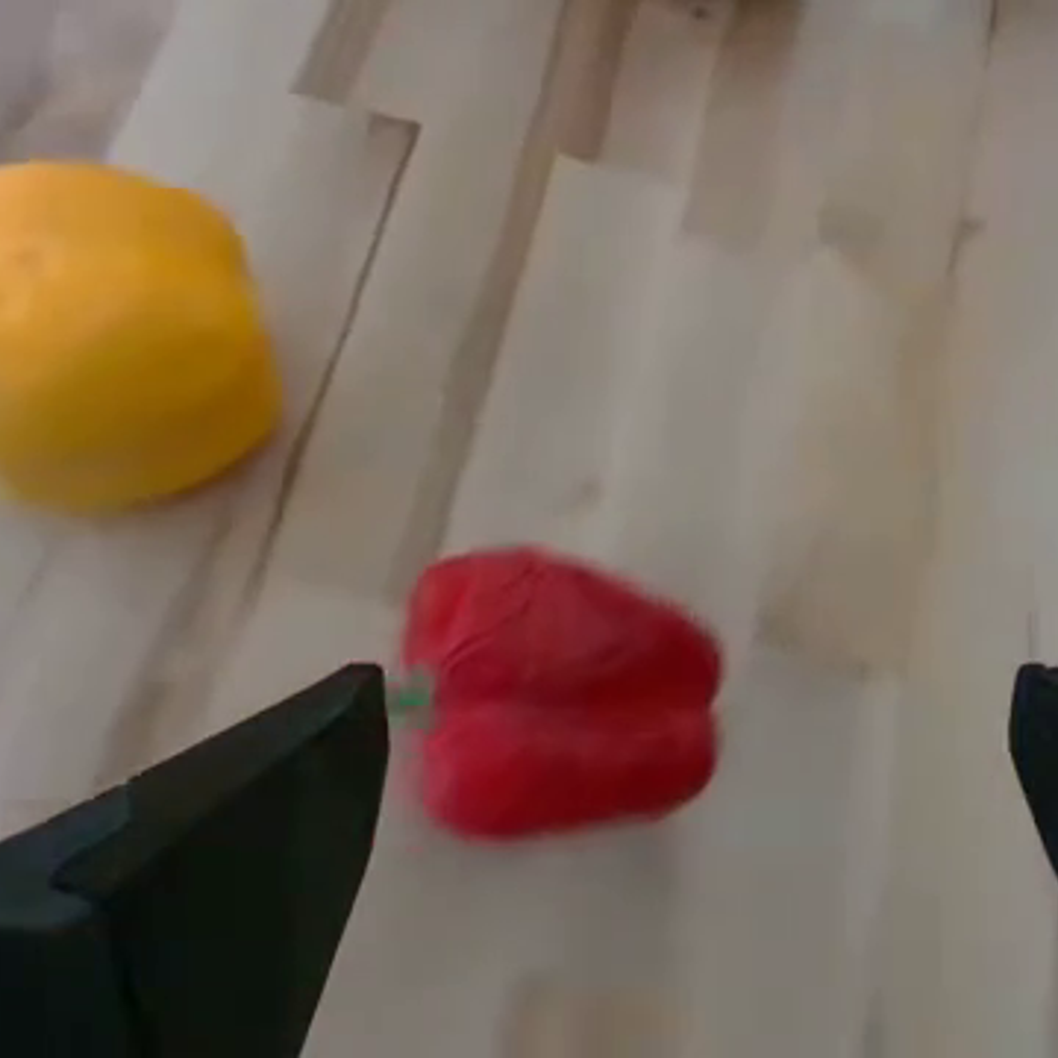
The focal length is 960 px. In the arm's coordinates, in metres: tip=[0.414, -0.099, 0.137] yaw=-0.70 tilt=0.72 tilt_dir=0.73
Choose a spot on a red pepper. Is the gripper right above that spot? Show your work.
Red pepper: pixel (556, 692)
Spot straight below the gripper: (616, 791)
Offset right in the picture ≈ -0.013 m
Offset up in the picture ≈ 0.019 m
Picture right, in the arm's axes = (cos(yaw), sin(yaw)) = (cos(-0.70), sin(-0.70)) = (0.765, -0.644)
Picture up, in the arm's axes = (-sin(yaw), cos(yaw)) = (0.644, 0.765)
Move = offset right × picture right + offset up × picture up = -0.013 × (0.765, -0.644) + 0.019 × (0.644, 0.765) = (0.002, 0.023) m
Goal = tip + move = (0.414, -0.099) + (0.002, 0.023) = (0.416, -0.076) m
Length of the move = √(0.002² + 0.023²) = 0.023 m
Lined up (within 0.02 m)? 0.023 ≥ 0.02, so no
